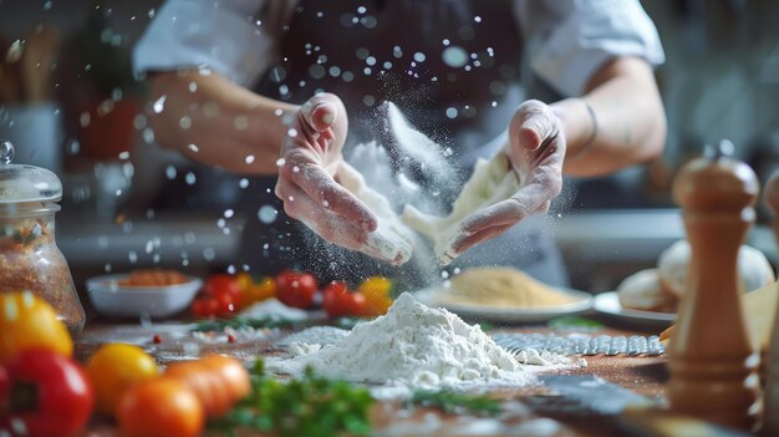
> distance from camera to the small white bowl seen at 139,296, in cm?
154.2
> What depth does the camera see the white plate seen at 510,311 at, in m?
1.512
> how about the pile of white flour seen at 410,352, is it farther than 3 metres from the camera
no
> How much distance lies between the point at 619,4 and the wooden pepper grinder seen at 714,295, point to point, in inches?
28.4
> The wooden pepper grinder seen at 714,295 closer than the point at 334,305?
yes
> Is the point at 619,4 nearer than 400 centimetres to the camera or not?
yes
